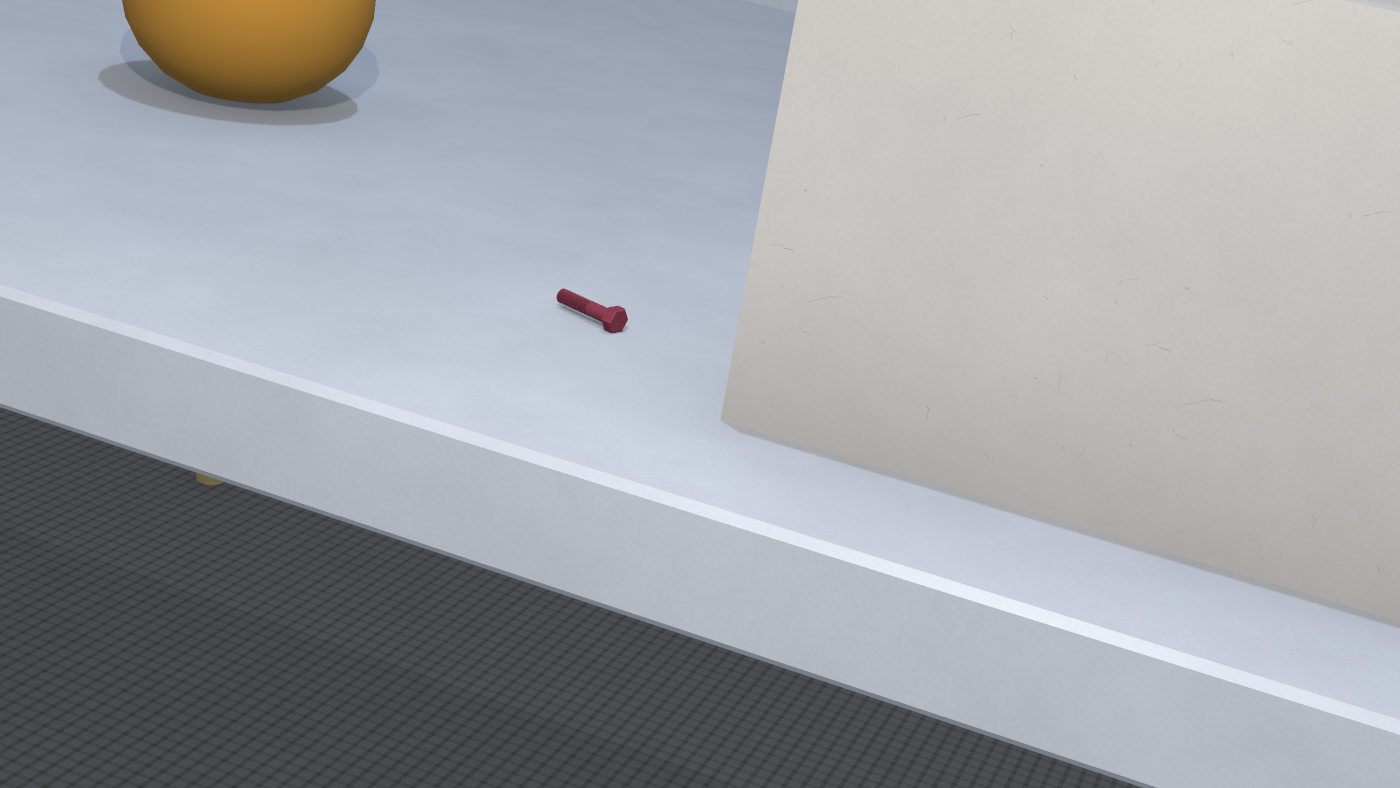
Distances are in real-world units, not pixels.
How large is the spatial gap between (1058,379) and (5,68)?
0.40 metres

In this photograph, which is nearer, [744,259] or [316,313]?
[316,313]

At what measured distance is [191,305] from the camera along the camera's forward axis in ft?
1.55

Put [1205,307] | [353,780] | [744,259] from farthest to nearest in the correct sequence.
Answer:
[353,780]
[744,259]
[1205,307]

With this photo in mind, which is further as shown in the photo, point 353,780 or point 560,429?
point 353,780

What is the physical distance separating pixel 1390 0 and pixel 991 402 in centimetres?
21.3

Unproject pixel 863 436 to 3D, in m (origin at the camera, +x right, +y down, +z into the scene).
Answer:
(0.036, 0.009, 0.447)

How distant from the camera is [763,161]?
72.0 cm

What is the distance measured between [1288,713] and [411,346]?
0.21 meters

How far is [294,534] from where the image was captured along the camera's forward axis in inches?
76.19

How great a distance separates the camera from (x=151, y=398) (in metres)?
0.45

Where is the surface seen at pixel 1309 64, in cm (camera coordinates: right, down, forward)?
(12.0, -6.5, 39.3)

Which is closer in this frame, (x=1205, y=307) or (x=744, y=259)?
(x=1205, y=307)

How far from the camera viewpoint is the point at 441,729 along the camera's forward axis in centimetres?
163.8

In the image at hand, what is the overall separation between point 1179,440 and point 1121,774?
74 millimetres

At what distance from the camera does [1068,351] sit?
0.42 metres

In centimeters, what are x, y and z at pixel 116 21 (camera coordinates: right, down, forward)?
(-22.1, -14.1, 75.7)

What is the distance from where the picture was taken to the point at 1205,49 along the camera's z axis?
0.40m

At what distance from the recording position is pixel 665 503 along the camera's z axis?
0.41 m

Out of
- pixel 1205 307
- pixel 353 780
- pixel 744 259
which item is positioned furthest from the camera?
pixel 353 780

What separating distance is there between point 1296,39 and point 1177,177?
0.117 feet

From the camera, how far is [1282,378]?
41.1 cm

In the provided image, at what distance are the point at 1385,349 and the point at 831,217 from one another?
118 mm
